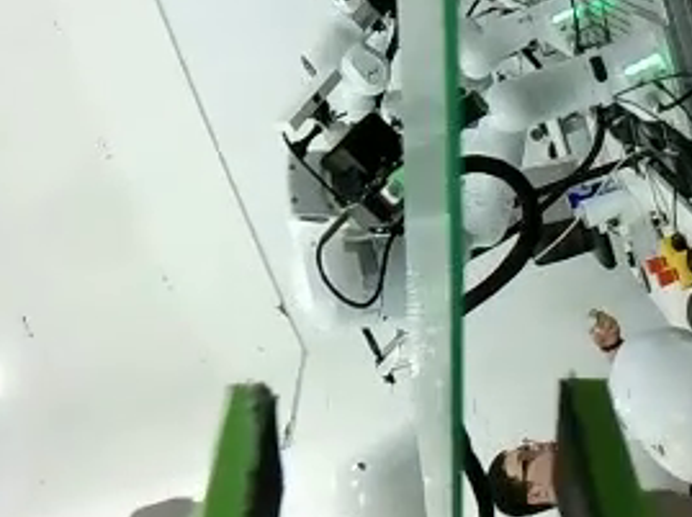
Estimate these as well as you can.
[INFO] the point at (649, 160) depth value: 214 centimetres.
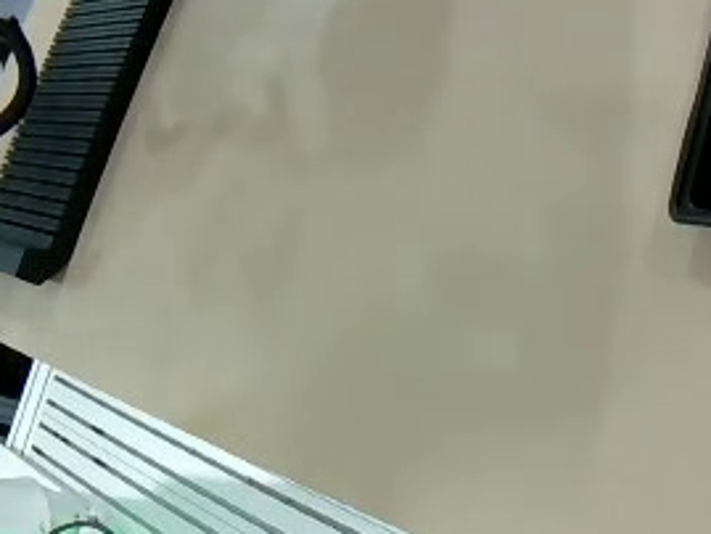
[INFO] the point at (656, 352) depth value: 47 centimetres.
